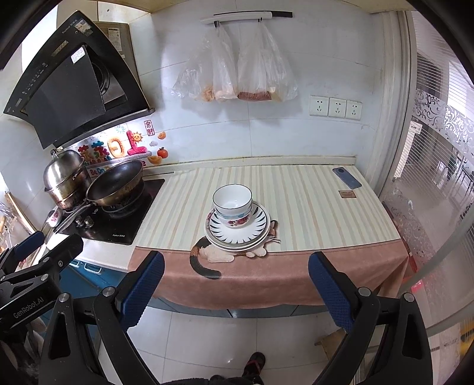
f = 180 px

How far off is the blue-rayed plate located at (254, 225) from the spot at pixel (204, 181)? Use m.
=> 0.359 m
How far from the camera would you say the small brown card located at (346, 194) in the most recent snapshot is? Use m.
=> 0.665 m
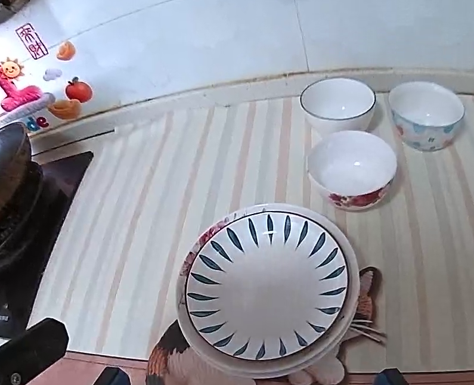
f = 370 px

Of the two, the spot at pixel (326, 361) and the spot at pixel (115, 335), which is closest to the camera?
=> the spot at pixel (326, 361)
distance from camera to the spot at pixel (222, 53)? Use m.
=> 0.620 m
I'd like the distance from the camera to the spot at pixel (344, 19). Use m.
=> 0.535 m
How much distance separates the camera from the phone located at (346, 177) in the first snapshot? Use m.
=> 0.740 m
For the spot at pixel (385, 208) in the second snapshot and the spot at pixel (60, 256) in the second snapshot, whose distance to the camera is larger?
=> the spot at pixel (60, 256) in the second snapshot
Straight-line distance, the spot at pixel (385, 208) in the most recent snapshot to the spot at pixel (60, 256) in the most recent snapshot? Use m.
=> 0.508 m
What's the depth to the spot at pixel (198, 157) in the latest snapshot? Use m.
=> 0.614 m
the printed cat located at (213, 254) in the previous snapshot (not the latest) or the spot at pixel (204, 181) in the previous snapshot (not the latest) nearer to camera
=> the printed cat located at (213, 254) in the previous snapshot (not the latest)
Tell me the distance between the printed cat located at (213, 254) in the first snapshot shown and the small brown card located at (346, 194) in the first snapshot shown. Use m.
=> 0.579 m
